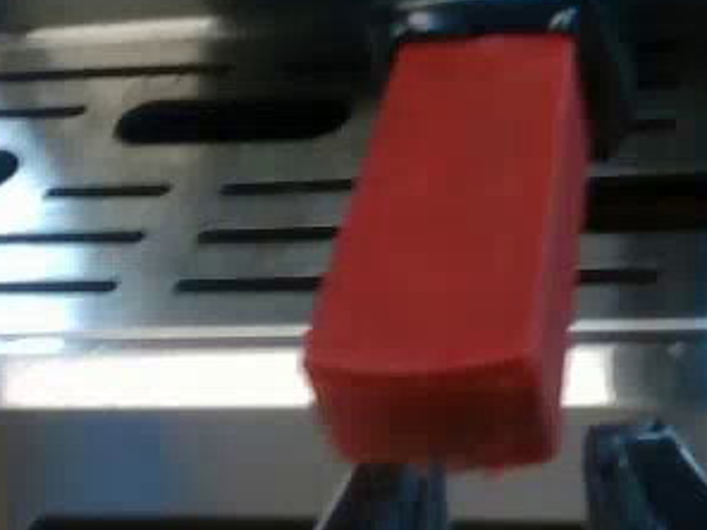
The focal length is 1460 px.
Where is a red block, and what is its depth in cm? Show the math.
Location: (435, 340)
Edges: (339, 235), (577, 261)
Span in pixels = √((577 − 339)² + (261 − 235)²) = 239 px
Real span ≈ 2.2 cm
Depth = focal length × real span ÷ span in pixels = 1460 × 2.2 ÷ 239 = 13.4 cm
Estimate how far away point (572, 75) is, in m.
0.149
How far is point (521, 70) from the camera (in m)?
0.149
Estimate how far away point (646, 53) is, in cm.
32.5
